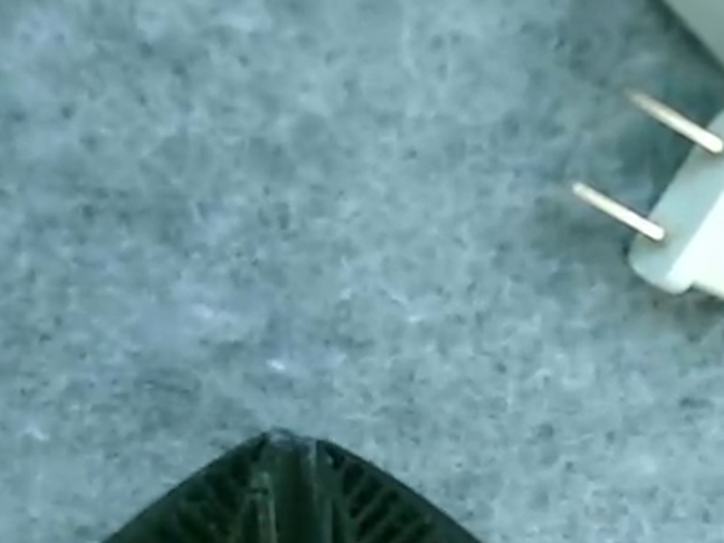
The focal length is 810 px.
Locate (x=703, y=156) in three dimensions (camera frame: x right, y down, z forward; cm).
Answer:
(4.4, -1.5, 10.7)

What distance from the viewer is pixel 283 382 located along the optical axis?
11.7 centimetres

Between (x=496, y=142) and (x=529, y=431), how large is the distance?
0.140ft

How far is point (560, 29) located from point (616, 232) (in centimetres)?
2.8

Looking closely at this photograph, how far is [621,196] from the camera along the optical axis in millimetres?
113

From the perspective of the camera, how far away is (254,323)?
114 millimetres

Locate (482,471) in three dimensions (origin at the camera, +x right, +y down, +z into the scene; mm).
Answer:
(18, 30, 121)

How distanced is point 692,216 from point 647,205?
10 millimetres

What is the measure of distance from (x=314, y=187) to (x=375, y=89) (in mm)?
15

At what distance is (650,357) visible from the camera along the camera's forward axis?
0.386ft

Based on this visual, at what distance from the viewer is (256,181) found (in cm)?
11.0

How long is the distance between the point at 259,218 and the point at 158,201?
0.01m

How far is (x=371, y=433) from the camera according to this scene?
11.9 cm

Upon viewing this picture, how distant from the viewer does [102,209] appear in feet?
0.36

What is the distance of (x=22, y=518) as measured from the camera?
121 millimetres

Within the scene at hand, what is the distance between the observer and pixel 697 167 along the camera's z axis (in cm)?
10.7

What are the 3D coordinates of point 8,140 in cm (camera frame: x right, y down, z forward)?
(-4.6, -1.7, 10.8)
